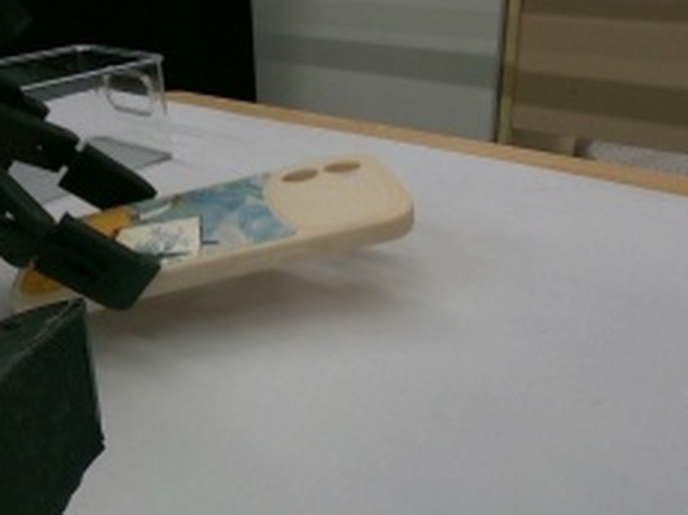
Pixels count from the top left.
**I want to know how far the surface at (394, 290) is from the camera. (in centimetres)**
30.6 cm

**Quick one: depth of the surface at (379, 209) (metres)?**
0.274 m

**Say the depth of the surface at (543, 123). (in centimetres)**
151.3 cm

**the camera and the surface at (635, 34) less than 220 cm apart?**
yes

